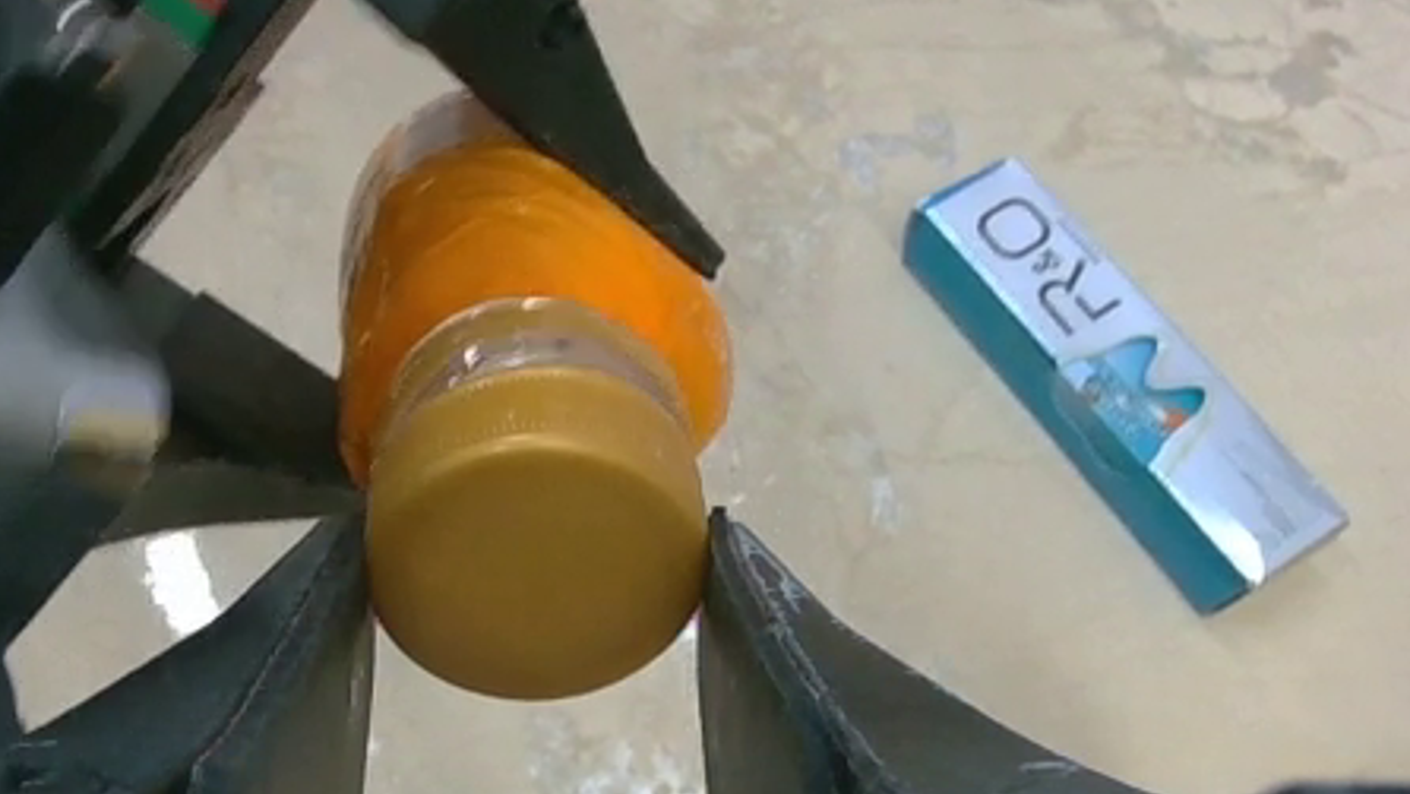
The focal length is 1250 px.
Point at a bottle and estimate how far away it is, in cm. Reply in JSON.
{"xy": [535, 359], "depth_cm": 14.2}
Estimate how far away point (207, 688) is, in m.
0.10
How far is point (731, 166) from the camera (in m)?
0.56
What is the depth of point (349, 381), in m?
0.18
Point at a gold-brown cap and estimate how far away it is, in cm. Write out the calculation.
Location: (535, 495)
Opposite edges: (368, 533), (703, 533)
Apparent size = 703 − 368 = 335 px
True size ≈ 3.7 cm
Distance from the camera = focal length × true size ÷ apparent size = 1250 × 3.7 ÷ 335 = 13.8 cm
